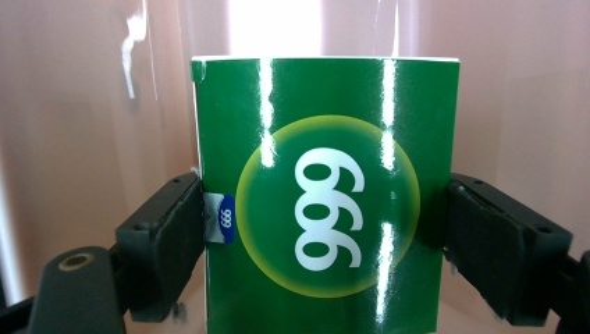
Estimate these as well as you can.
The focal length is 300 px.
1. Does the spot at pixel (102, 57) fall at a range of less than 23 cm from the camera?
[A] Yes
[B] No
[A] Yes
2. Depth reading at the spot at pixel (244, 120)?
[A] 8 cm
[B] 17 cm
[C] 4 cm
[A] 8 cm
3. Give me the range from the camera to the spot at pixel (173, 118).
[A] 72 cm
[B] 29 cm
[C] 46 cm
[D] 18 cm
[D] 18 cm
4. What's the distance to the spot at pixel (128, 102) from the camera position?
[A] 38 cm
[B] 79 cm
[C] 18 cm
[C] 18 cm
